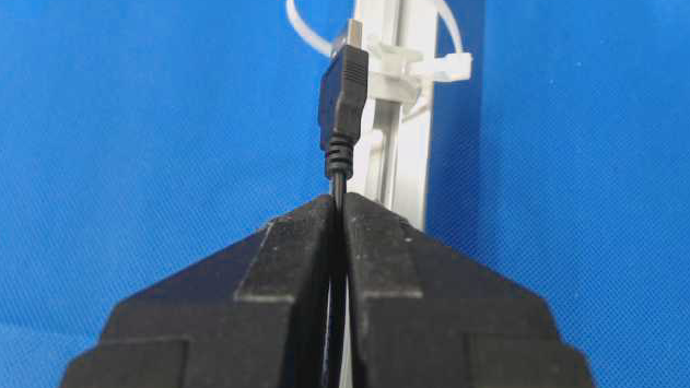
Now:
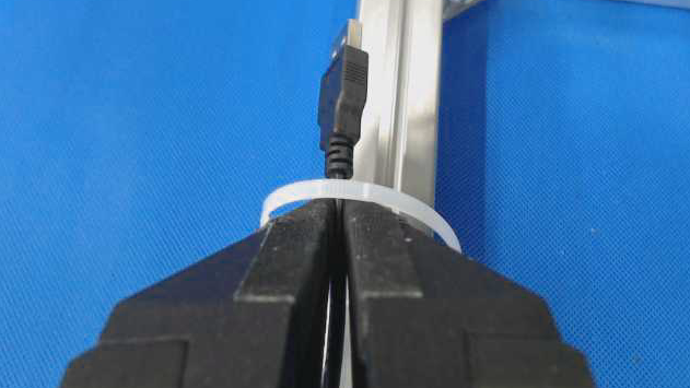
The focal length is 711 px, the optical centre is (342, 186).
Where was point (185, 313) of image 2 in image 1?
on the gripper
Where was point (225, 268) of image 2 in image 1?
on the gripper
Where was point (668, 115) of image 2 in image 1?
out of view
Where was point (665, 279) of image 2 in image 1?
[642, 107]
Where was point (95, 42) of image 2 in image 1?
out of view
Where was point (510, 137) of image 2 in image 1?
out of view
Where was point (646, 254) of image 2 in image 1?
[627, 86]
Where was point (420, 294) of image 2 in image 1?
on the gripper
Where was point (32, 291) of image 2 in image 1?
[83, 101]
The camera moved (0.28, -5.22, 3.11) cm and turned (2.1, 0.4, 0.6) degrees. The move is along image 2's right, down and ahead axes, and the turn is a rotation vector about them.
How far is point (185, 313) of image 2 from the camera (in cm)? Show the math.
In image 1: it moves with the camera, so can't triangulate
Depth by eye ≈ 8.9 cm
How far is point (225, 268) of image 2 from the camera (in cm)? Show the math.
In image 1: it moves with the camera, so can't triangulate
Depth by eye ≈ 10.3 cm
